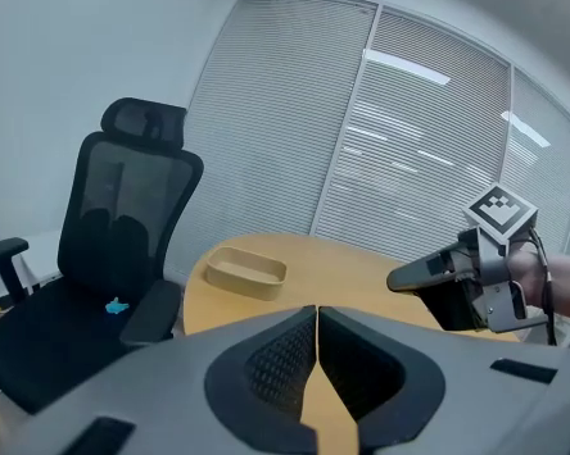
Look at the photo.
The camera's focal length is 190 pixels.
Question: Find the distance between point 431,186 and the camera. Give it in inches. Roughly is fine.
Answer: 38

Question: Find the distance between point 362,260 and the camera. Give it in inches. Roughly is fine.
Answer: 33

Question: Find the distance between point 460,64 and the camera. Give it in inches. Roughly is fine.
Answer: 30

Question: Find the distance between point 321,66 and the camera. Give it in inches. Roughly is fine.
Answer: 41

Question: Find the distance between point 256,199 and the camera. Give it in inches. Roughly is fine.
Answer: 51

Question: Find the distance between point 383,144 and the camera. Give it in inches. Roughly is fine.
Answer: 40

